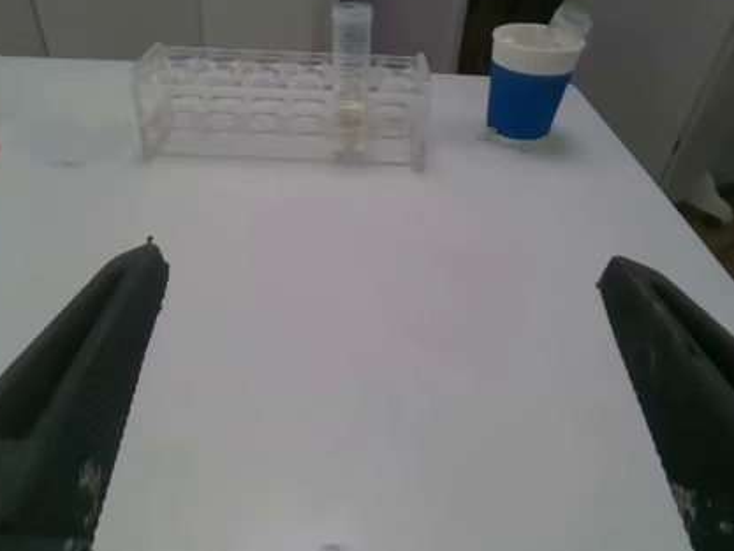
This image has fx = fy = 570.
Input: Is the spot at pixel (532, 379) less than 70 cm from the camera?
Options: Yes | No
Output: Yes
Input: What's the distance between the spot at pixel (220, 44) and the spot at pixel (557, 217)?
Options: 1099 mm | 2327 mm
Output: 1099 mm
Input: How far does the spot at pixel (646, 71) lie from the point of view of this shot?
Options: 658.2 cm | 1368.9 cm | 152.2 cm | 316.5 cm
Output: 152.2 cm
